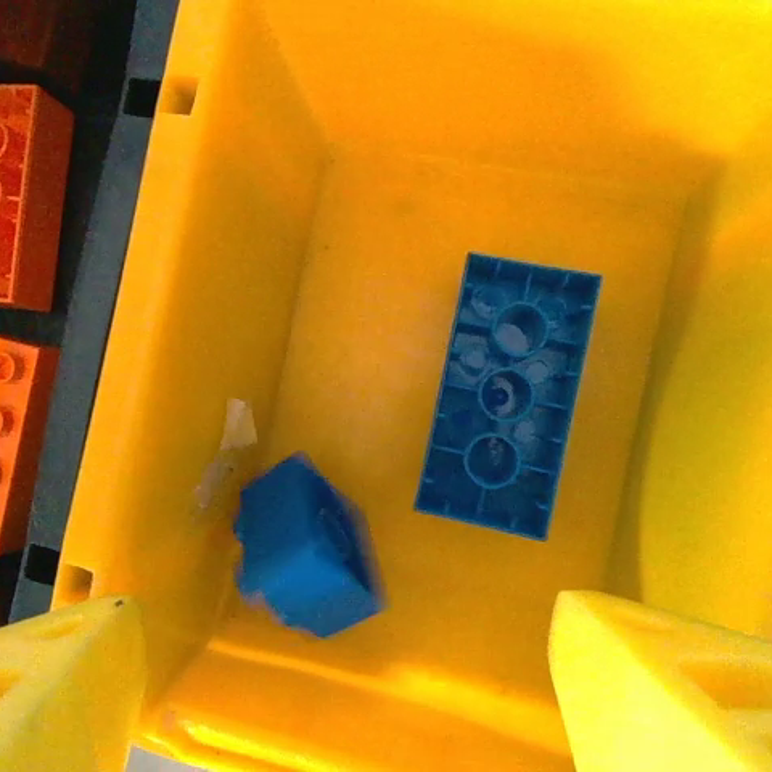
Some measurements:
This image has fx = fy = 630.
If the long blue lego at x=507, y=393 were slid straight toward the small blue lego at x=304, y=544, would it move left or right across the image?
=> left
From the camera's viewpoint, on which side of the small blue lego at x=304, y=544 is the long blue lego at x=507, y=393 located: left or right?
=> right
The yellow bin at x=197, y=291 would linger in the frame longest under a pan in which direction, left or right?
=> left
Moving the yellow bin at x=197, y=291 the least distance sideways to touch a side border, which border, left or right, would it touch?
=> left
